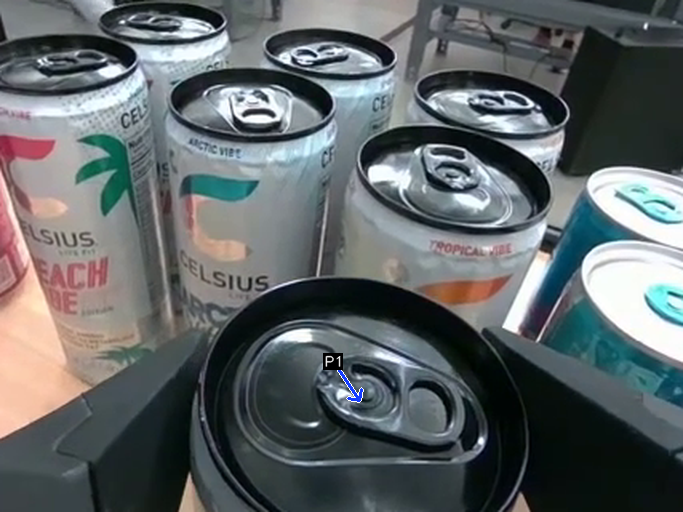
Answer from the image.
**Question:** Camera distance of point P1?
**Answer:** Approx. 8.6 cm.

